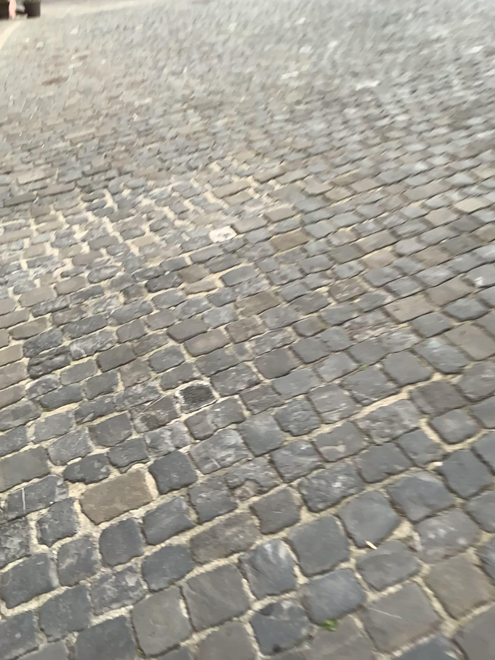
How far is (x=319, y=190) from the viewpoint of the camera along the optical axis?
10.1ft

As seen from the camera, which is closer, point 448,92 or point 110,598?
point 110,598

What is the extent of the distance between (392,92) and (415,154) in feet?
4.38

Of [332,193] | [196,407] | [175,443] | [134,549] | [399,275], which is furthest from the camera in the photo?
[332,193]

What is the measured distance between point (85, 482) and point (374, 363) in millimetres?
1038

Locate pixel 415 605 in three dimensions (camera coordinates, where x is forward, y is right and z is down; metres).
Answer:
(1.28, 0.39, 0.65)

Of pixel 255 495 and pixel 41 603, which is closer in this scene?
pixel 41 603

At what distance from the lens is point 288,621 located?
128cm

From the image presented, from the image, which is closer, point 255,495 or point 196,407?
point 255,495

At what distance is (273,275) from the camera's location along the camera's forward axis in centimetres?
245

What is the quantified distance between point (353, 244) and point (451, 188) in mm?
763

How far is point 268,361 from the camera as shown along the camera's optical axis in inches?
79.7

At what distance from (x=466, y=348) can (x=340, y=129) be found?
241 cm

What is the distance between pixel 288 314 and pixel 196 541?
1.01 meters

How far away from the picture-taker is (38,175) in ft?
12.6

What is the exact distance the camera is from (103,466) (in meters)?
1.73

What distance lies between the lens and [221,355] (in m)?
2.08

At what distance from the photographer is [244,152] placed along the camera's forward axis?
373 centimetres

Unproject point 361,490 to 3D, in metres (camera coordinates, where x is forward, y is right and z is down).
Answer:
(1.55, 0.32, 0.46)

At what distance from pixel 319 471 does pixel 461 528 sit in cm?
40

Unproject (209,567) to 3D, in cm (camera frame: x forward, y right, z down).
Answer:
(142, -10, 62)

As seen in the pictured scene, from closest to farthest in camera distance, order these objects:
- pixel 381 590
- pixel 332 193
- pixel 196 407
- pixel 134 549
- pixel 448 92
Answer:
1. pixel 381 590
2. pixel 134 549
3. pixel 196 407
4. pixel 332 193
5. pixel 448 92

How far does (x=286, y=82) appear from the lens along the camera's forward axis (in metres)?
4.98
